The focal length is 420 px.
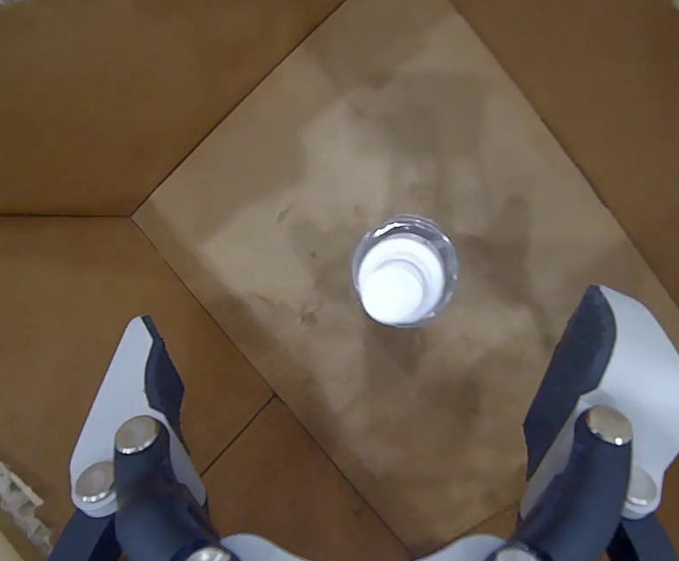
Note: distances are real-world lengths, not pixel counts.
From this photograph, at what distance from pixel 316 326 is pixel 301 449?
73 millimetres

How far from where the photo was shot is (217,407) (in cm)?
23.0

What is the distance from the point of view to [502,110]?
0.216 meters

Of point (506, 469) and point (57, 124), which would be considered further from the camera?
point (506, 469)

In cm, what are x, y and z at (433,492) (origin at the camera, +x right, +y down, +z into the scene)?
(5.8, 13.3, 26.3)

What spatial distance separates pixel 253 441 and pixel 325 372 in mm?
56

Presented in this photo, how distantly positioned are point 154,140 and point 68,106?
58mm

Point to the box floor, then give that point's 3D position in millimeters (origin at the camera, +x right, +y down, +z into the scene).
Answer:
[447,73], at (58, -112, 219)

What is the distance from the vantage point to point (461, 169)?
22.8cm

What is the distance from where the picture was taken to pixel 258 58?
215 mm

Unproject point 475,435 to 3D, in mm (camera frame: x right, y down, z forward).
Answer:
(81, 95, 251)

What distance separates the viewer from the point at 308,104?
23.9cm

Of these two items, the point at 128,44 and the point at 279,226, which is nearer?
the point at 128,44

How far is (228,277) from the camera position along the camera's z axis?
0.881 ft

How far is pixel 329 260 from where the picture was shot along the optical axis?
0.254m

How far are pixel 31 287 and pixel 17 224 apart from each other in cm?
3.6

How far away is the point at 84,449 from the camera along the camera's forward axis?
9.0 cm

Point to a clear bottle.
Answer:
(401,280)

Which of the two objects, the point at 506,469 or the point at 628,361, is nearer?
the point at 628,361
